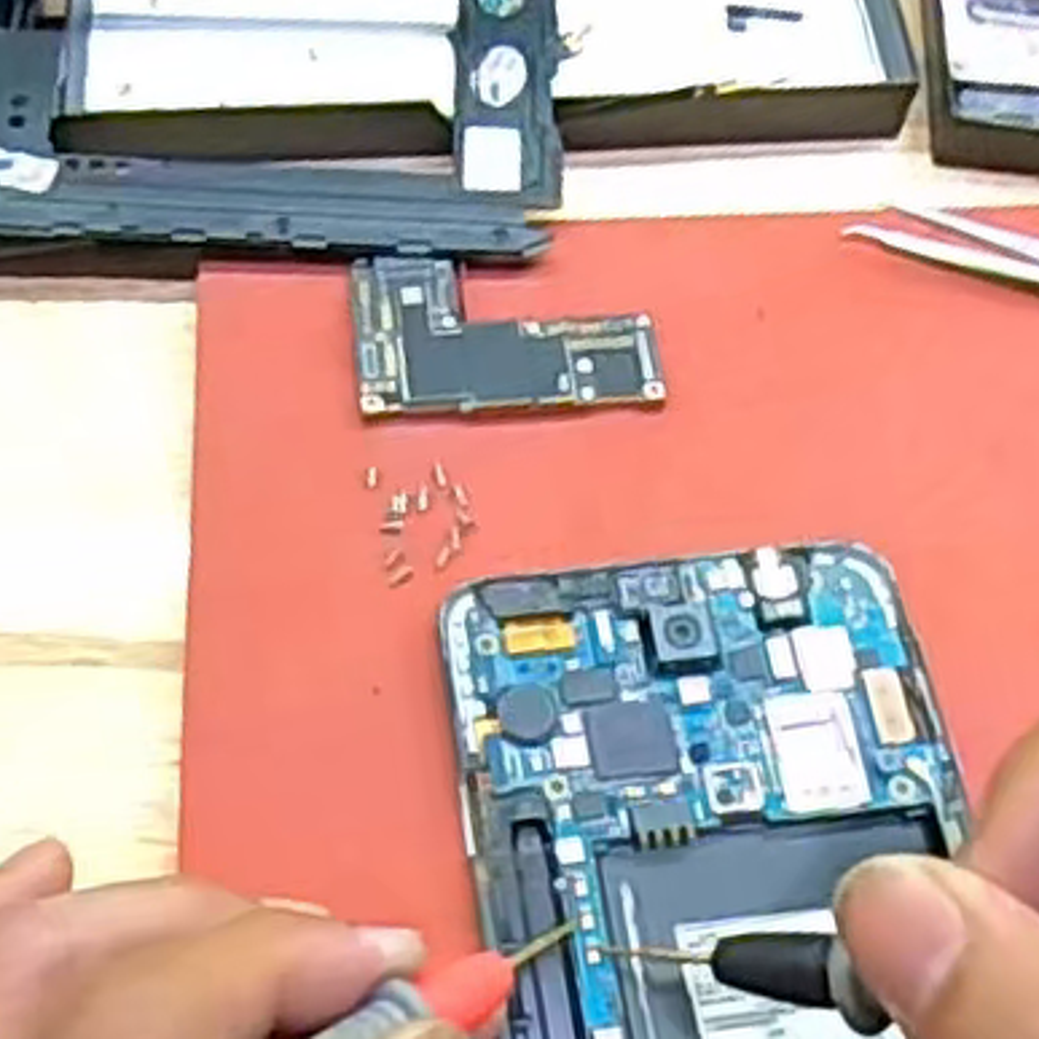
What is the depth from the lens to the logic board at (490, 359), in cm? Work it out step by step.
Opposite edges: (352, 339), (655, 333)
Physical span across the view ≈ 5.7 cm
Span in pixels = √((655 − 352)² + (339 − 333)²) = 303 px
Focal length ≈ 1570 px
Distance from the camera = focal length × physical span / span in pixels = 1570 × 5.7 / 303 = 29.5 cm
